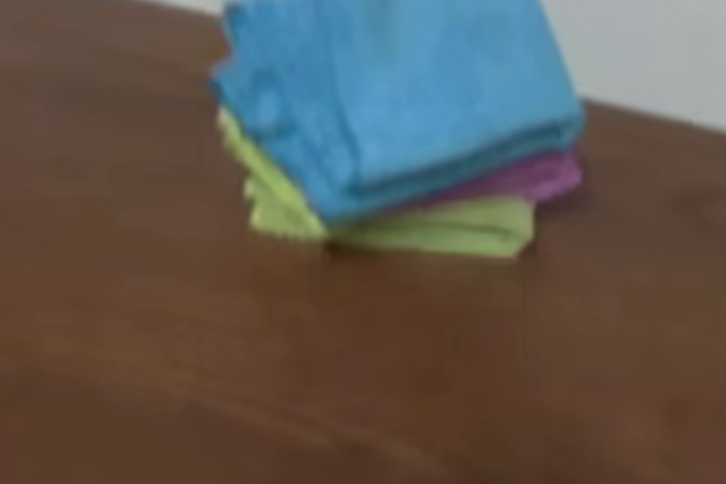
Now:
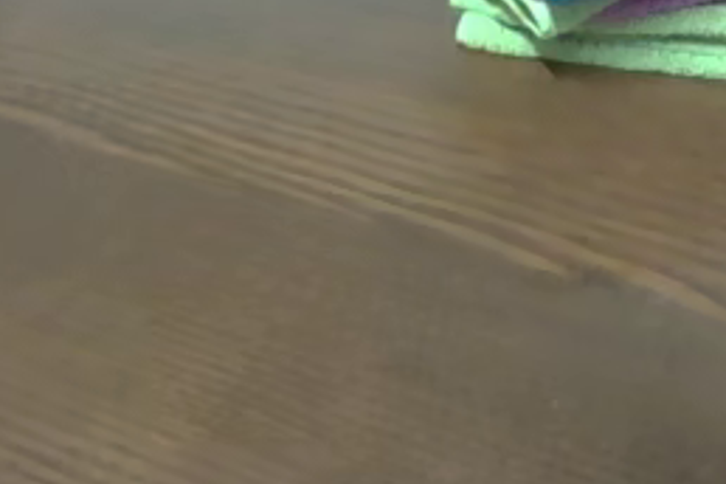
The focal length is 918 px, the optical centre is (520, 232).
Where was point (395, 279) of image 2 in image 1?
[200, 463]
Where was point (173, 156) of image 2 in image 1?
[6, 355]
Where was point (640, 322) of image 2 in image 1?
out of view
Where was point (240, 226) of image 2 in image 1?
[69, 422]
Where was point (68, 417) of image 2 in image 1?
out of view
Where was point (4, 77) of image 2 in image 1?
out of view
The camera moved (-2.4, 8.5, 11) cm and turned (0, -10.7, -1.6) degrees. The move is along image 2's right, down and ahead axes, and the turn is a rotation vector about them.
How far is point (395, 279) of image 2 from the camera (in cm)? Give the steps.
Same point in image 1: (200, 463)
Lens distortion: small
Without the rotation = (200, 463) rotated by (0, 10.7, 1.6) degrees = (377, 446)
Disparity in y = 446 - 279 = 167 px
Pixels from centre = 446 - 232 = 214 px
Depth = (focal length * move down - pixels from centre * move ahead) / disparity = (918 * 8.5 - 214 * 11) / 167 = (7803 - 2354) / 167 = 5449 / 167 = 32.6 cm
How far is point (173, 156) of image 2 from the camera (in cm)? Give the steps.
Same point in image 1: (6, 355)
Lens distortion: small
Without the rotation = (6, 355) rotated by (0, 10.7, 1.6) degrees = (209, 334)
Disparity in y = 334 - 156 = 178 px
Pixels from centre = 334 - 232 = 102 px
Depth = (focal length * move down - pixels from centre * move ahead) / disparity = (918 * 8.5 - 102 * 11) / 178 = (7803 - 1122) / 178 = 6681 / 178 = 37.5 cm
